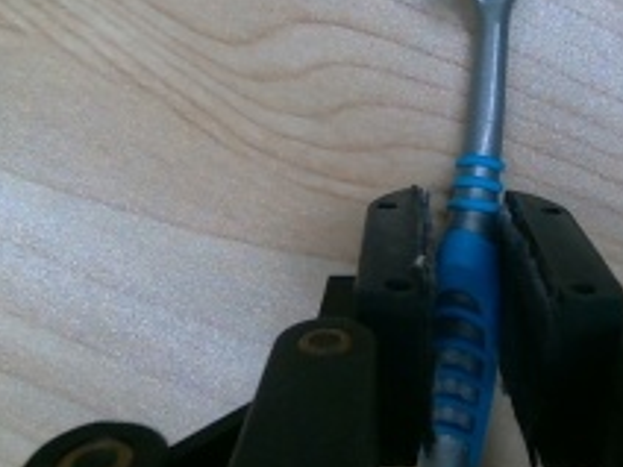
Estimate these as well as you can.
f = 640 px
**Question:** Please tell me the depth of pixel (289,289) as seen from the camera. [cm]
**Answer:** approx. 11 centimeters

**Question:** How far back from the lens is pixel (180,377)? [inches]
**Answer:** approx. 5 inches

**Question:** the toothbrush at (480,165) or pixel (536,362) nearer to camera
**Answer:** pixel (536,362)

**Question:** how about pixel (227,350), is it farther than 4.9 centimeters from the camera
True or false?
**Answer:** true

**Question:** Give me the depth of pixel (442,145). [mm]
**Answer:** approx. 107 millimeters

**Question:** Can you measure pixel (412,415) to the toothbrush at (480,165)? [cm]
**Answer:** approx. 4 centimeters

